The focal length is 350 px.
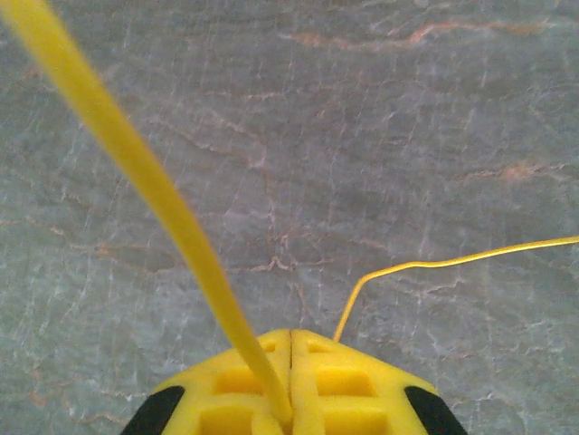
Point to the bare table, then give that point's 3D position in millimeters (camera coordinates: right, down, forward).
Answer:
(407, 136), at (73, -50, 224)

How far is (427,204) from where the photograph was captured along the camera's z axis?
21.1 cm

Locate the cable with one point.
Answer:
[145, 172]

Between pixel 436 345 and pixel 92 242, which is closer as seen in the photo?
pixel 436 345

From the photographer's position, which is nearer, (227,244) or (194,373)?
(194,373)

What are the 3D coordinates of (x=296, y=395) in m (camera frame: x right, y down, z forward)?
(0.001, 0.032, 0.062)

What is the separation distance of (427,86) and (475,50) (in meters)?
0.04

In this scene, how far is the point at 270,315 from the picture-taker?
21.2 cm

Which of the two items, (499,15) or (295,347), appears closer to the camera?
(295,347)

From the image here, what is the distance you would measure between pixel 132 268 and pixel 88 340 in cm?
5.4

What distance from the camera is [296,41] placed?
25.8 cm

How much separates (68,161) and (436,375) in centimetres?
29.2

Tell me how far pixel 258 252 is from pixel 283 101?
107mm

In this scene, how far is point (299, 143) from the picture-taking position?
23.6cm

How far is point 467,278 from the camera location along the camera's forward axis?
197 mm

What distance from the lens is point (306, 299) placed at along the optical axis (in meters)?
0.21

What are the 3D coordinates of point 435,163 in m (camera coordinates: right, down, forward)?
(0.087, -0.031, 0.216)

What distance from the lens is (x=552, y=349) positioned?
181 mm

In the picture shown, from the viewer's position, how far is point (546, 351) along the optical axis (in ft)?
0.59
